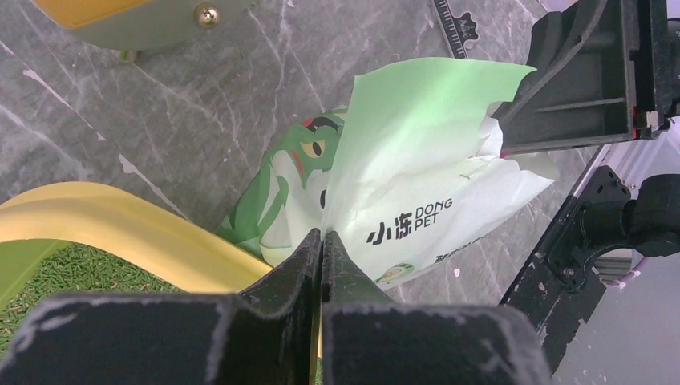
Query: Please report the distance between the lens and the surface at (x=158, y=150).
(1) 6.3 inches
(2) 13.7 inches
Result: 2
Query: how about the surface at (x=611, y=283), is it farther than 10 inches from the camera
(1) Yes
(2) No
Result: 1
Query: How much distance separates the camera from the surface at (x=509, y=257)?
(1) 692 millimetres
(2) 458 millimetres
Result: 2
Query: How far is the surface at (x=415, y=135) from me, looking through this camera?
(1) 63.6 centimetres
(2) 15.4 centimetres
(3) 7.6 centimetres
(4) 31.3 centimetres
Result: 2
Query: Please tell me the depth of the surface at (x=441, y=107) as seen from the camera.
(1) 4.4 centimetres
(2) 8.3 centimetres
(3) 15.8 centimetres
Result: 3
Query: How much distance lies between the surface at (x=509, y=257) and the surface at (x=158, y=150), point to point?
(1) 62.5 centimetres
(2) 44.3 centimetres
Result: 2
